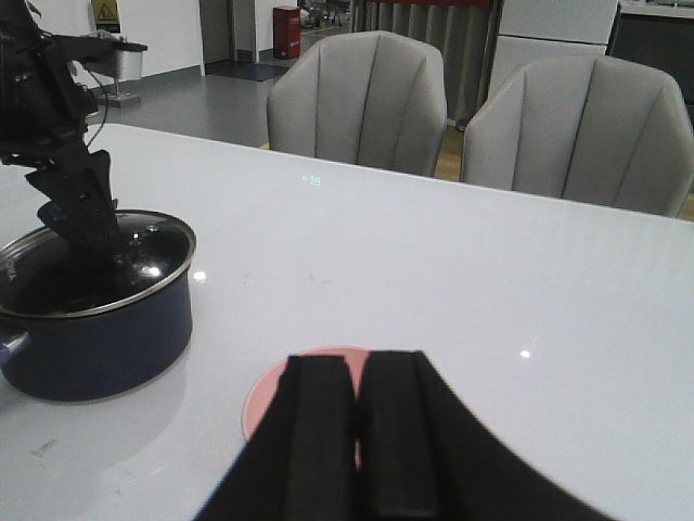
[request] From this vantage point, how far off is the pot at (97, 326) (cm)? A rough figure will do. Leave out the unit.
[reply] 41
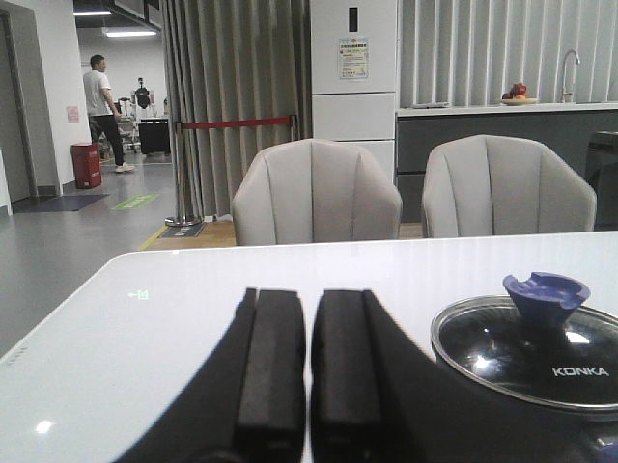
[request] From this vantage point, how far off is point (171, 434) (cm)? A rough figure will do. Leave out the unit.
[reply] 7
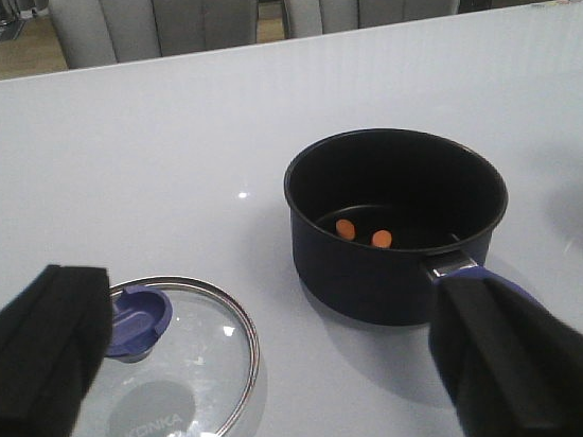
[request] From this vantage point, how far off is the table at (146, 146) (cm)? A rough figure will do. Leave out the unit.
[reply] 64
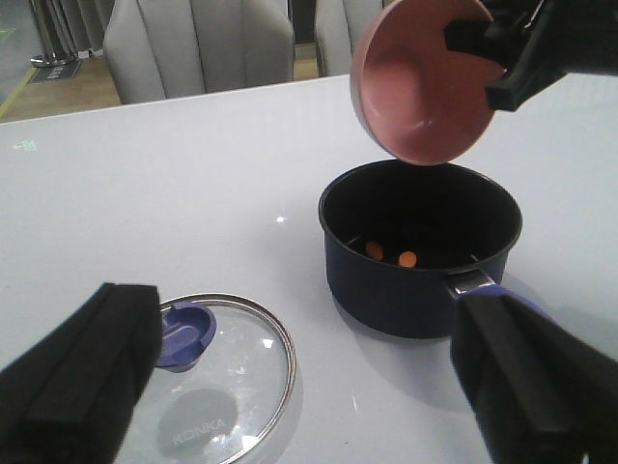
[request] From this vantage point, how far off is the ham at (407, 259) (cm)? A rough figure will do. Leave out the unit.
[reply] 49
